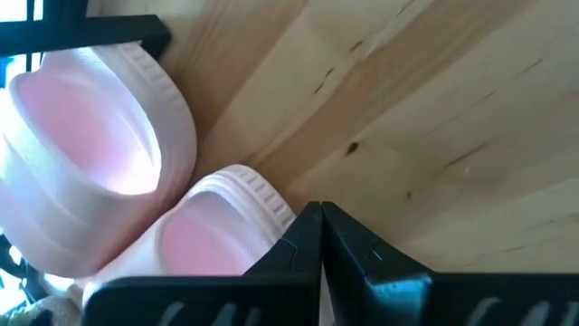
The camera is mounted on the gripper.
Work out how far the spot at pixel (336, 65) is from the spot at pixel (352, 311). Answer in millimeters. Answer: 74 millimeters
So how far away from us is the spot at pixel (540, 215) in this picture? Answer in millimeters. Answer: 84 millimeters
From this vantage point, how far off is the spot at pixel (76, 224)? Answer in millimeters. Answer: 138 millimeters
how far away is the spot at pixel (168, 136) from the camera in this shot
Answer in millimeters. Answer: 135 millimeters
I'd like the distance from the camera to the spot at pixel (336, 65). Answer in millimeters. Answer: 99 millimeters
